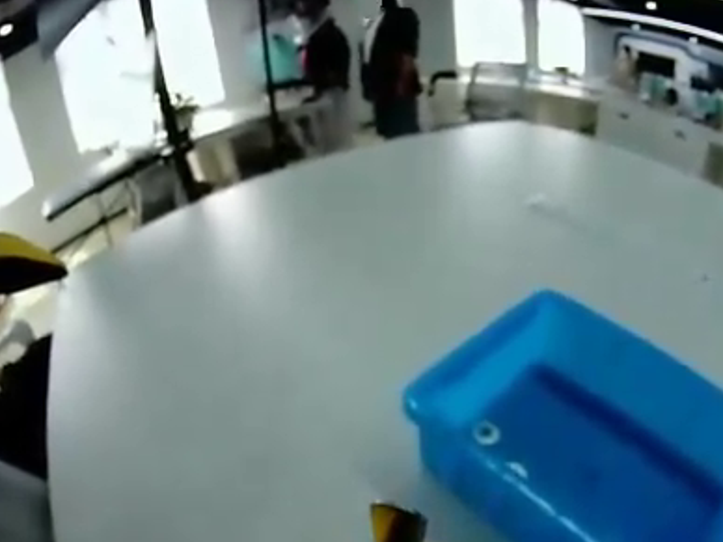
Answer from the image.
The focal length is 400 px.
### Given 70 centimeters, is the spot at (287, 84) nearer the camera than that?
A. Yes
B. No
B

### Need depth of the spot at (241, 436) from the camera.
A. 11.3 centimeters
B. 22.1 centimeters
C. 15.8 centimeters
B

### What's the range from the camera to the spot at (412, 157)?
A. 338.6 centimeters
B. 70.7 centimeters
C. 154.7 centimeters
B

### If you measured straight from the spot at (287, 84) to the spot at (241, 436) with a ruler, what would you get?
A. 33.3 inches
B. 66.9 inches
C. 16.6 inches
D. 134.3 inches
B

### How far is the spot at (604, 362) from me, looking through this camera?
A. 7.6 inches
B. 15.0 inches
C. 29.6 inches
A

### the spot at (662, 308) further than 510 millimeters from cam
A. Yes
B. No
B

